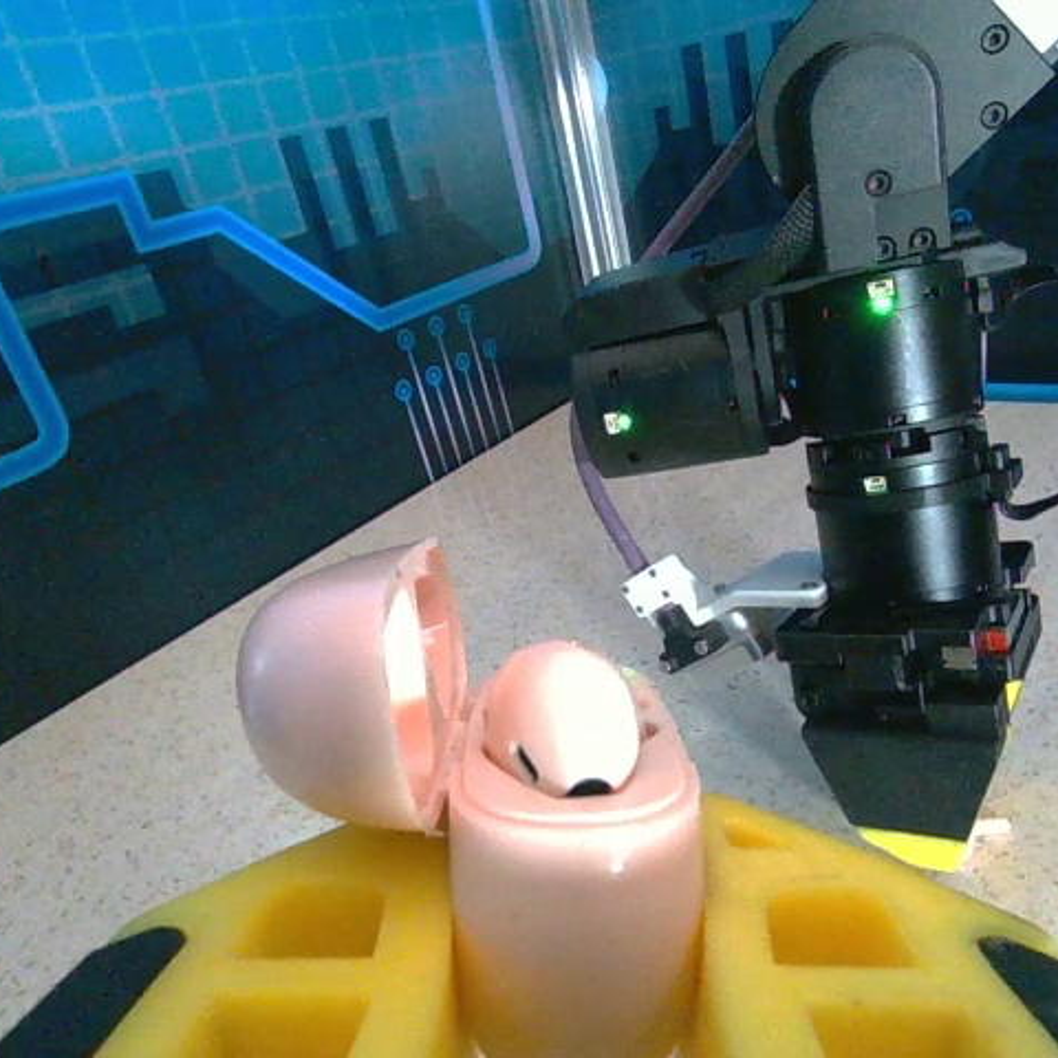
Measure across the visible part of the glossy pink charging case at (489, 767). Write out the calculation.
Real span ≈ 4.3 cm
Endpoints: (335, 568), (681, 1016)
Apparent span = √((681 − 335)² + (1016 − 568)²) = 566 px
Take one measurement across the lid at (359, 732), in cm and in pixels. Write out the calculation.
Real span ≈ 2.1 cm
Endpoints: (335, 565), (373, 824)
Apparent span = √((373 − 335)² + (824 − 565)²) = 262 px
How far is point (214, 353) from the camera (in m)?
0.603
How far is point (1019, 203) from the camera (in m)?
0.647
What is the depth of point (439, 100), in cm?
72.5
